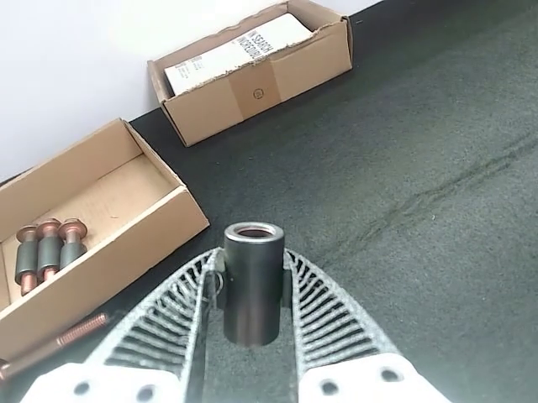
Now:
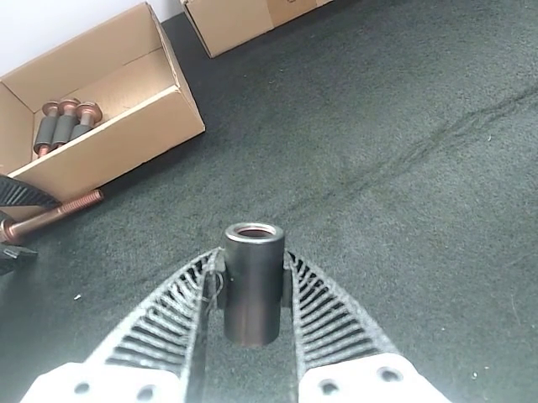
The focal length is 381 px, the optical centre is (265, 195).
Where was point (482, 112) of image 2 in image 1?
[427, 194]
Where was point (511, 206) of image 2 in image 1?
[457, 280]
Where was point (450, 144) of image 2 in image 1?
[401, 223]
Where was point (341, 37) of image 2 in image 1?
[303, 128]
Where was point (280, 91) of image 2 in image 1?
[249, 176]
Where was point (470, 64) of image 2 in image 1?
[413, 151]
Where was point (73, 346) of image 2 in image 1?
out of view
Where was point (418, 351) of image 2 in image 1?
out of view
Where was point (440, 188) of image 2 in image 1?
[394, 264]
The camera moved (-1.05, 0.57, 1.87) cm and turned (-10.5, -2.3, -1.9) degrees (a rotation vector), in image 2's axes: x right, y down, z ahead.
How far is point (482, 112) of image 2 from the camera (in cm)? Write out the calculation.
Match in image 1: (427, 194)
Lens distortion: small
With the camera's turn undone = (427, 194) rotated by (10.5, 2.3, 1.9) degrees = (449, 129)
Parallax in x = 449 - 482 = -33 px
Pixels from centre = 449 - 265 = 184 px
Depth = (focal length · move right - pixels from centre · move ahead) / parallax = (381 · (-1.05) - 184 · 1.87) / (-33) = (-400.05 - 344.08) / (-33) = -744.13 / (-33) = 22.5 cm
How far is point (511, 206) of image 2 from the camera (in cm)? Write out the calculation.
Match in image 1: (457, 280)
Lens distortion: small
With the camera's turn undone = (457, 280) rotated by (10.5, 2.3, 1.9) degrees = (470, 216)
Parallax in x = 470 - 511 = -41 px
Pixels from centre = 470 - 265 = 205 px
Depth = (focal length · move right - pixels from centre · move ahead) / parallax = (381 · (-1.05) - 205 · 1.87) / (-41) = (-400.05 - 383.35) / (-41) = -783.4 / (-41) = 19.1 cm
